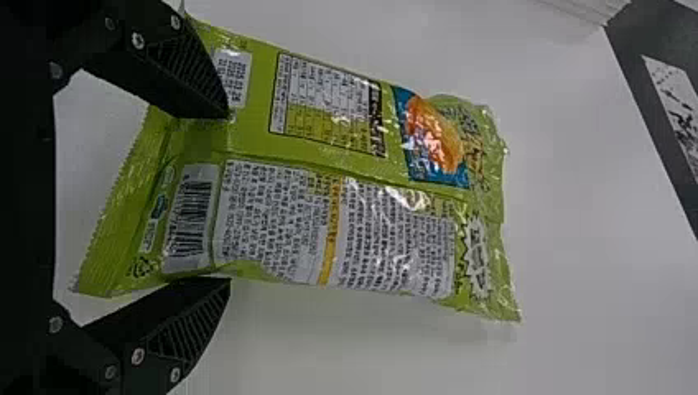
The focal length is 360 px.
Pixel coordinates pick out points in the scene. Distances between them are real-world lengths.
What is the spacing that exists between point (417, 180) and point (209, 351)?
0.475ft

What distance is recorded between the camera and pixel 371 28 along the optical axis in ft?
1.060

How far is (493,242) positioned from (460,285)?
0.050 metres

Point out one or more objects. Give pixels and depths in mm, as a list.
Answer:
- barcode (188,219): 161 mm

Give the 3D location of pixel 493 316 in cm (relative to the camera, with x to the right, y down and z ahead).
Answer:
(8.7, 7.6, 22.3)

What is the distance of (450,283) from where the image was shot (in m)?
0.202

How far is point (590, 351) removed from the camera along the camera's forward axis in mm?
260

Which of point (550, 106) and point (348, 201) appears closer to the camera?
point (348, 201)

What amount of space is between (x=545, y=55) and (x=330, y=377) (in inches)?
16.01

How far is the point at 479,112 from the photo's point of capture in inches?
10.79

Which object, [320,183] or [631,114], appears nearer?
[320,183]

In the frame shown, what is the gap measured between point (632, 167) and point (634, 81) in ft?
7.267

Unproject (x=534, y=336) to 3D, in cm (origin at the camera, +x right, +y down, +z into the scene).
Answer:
(12.7, 9.9, 25.0)

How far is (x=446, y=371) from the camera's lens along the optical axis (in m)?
0.220

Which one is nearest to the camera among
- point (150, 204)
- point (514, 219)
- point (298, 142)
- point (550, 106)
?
point (150, 204)

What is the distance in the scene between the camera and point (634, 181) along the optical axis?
36.4 centimetres

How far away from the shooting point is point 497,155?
0.267m

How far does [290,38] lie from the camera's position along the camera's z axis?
0.936 ft
